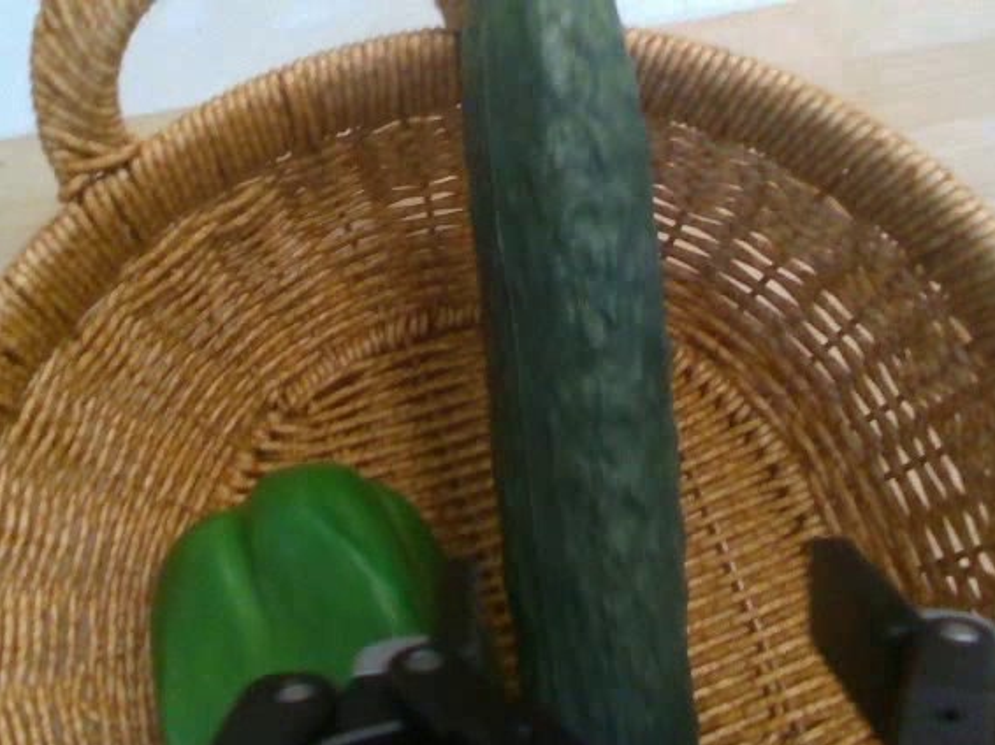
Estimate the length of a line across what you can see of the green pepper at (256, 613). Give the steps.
Physical size ≈ 6.8 cm
Edge pixels: (155, 677), (417, 514)
Size in the image = √((417 - 155)² + (677 - 514)²) = 309 px
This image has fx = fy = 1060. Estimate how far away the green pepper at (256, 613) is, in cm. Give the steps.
Depth = focal length × physical size / size in the image = 1060 × 6.8 / 309 = 23.3 cm
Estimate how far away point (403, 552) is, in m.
0.234
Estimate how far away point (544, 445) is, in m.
0.173
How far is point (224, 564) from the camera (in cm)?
23.2
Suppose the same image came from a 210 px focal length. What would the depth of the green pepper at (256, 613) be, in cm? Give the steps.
Depth = focal length × physical size / size in the image = 210 × 6.8 / 309 = 4.6 cm
